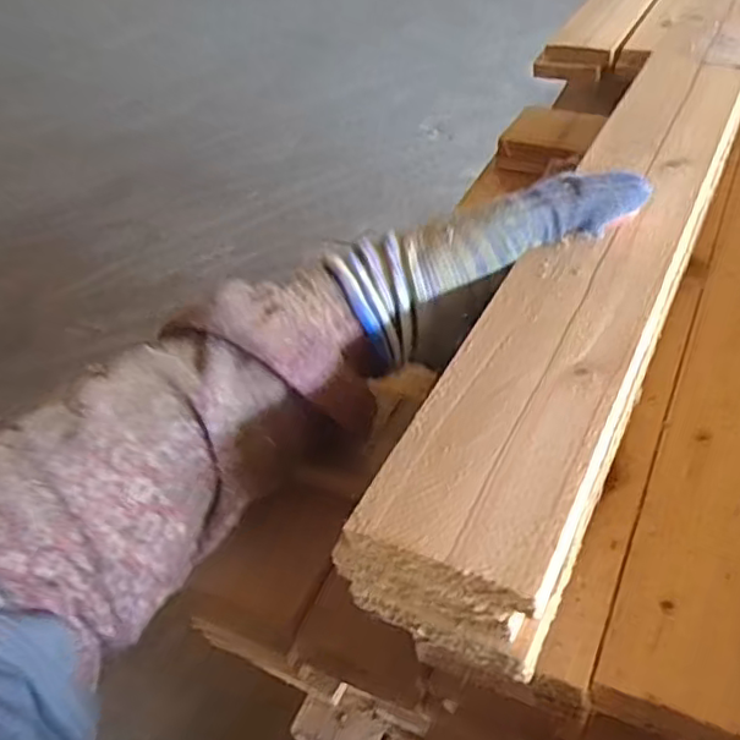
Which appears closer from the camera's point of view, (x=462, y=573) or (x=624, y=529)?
(x=462, y=573)

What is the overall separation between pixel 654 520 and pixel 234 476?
16.5 cm

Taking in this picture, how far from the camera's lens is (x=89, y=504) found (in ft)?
0.89

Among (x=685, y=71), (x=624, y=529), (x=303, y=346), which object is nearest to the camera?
(x=624, y=529)

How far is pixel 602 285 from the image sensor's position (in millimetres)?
280

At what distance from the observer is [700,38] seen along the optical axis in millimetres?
450

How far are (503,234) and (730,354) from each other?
0.400 feet

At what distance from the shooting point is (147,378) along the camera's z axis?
288 mm

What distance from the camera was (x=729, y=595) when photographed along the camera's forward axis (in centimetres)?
23.6

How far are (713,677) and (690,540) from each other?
0.05 m

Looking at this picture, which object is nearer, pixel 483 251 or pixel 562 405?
pixel 562 405

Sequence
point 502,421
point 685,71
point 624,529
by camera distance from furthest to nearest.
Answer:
1. point 685,71
2. point 624,529
3. point 502,421

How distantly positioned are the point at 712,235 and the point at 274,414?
26.0 centimetres

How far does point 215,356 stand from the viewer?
0.29 metres

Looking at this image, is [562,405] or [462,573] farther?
[562,405]

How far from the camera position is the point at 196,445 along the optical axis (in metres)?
0.29

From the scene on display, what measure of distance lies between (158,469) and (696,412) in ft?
0.72

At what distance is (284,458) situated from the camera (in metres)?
0.32

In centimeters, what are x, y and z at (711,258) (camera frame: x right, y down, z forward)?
(18.2, -6.0, 37.0)

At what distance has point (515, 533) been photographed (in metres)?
0.21

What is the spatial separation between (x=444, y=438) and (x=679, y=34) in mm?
379

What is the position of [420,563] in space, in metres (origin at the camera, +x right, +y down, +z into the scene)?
(0.015, 0.056, 0.211)

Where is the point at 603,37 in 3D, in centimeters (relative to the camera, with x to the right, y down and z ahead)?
(20.8, -29.7, 62.5)
